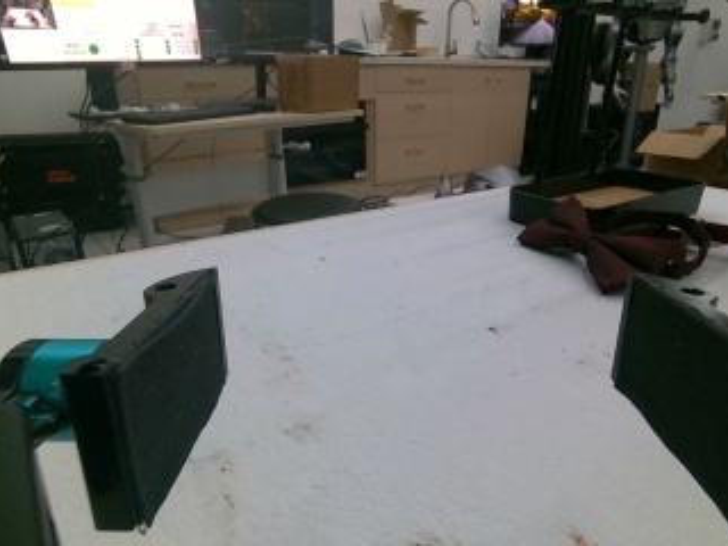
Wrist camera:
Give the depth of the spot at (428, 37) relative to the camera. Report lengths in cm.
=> 317.6cm.
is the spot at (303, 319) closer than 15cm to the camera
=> Nope.
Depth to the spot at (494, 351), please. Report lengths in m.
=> 0.260m.
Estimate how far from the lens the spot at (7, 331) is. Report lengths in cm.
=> 28.6cm.
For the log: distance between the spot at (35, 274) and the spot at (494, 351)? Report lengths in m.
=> 0.329m.
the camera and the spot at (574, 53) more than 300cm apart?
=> Nope.
